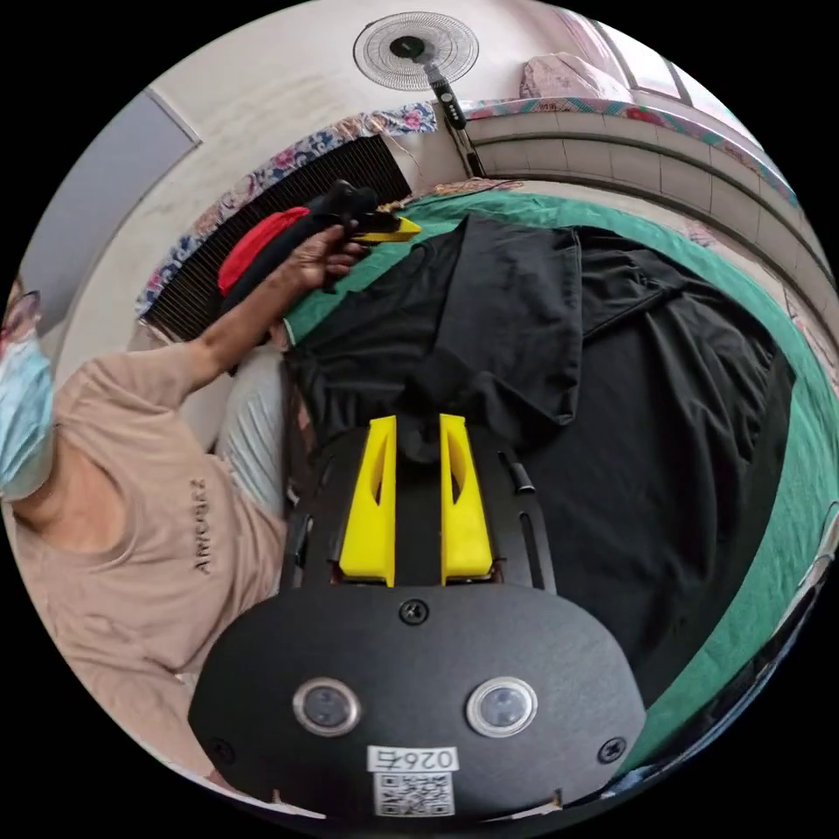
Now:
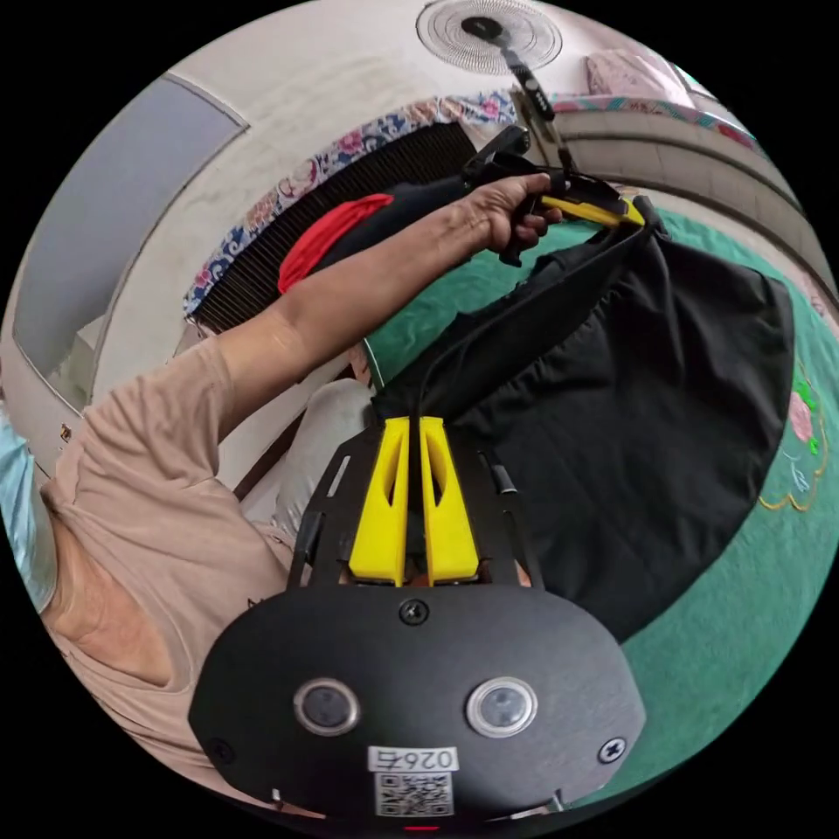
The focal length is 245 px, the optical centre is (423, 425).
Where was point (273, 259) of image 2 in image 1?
[214, 263]
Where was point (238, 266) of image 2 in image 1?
[184, 271]
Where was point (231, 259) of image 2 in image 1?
[179, 264]
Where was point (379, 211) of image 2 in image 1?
[297, 221]
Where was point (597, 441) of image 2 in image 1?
[413, 348]
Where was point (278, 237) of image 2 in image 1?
[219, 244]
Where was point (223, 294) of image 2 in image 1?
[171, 296]
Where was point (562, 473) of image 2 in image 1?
[387, 370]
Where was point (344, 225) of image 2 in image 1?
[270, 234]
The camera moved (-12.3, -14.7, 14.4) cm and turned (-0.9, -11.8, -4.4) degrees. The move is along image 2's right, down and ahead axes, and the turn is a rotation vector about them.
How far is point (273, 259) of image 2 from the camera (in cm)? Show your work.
Match in image 1: (214, 263)
Lens distortion: too large to triangulate
Depth by eye ≈ 82.8 cm
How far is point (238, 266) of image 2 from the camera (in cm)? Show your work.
Match in image 1: (184, 271)
Lens distortion: too large to triangulate
Depth by eye ≈ 78.1 cm
